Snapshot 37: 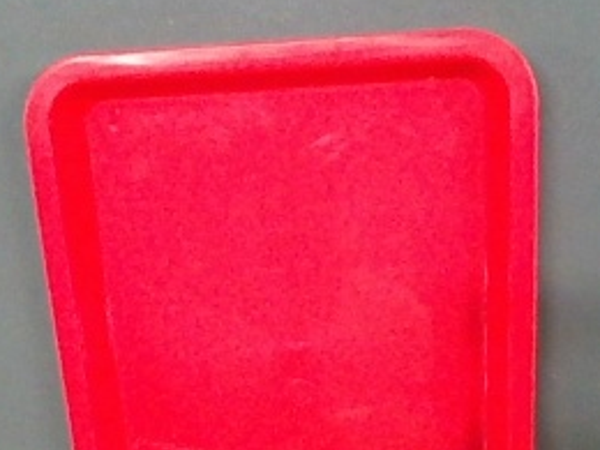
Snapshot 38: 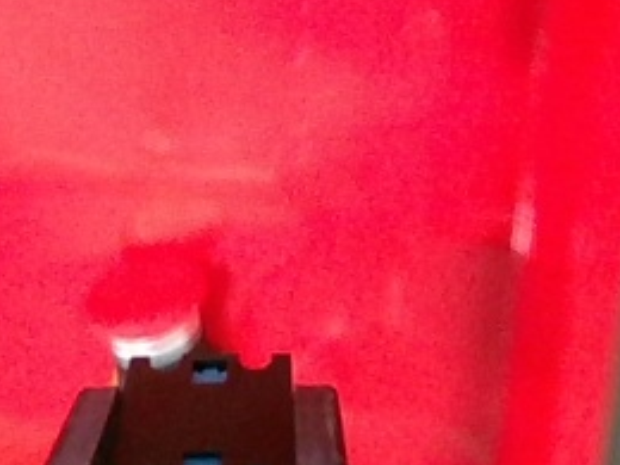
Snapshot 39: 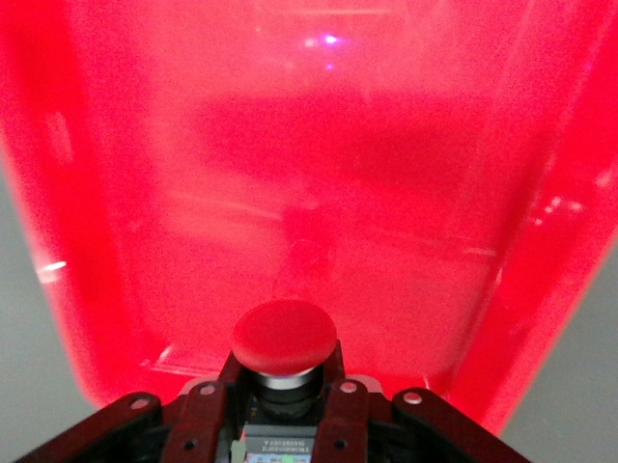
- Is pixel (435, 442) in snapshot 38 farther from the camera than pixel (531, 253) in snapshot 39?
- Yep.
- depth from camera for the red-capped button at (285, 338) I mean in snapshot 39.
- 5.4 in.
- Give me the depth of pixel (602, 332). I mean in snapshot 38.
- 10.0 in.
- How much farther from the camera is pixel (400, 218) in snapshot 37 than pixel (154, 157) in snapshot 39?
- 12.3 in.
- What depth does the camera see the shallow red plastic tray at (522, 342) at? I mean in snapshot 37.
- 18.9 in.
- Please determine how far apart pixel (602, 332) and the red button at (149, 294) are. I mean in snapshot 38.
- 5.2 in.
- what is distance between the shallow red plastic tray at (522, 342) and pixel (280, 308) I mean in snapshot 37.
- 5.4 in.
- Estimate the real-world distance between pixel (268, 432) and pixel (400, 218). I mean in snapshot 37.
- 6.0 in.
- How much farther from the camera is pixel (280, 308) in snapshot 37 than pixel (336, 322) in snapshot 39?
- 11.2 in.
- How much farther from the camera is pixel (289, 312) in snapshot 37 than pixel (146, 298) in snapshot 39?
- 11.1 in.
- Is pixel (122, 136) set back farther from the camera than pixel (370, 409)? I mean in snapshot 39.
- Yep.
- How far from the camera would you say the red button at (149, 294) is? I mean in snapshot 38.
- 11.4 in.
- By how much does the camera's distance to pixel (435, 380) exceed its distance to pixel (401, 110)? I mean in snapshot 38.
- 1.7 in.
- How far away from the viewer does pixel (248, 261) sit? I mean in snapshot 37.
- 20.2 in.
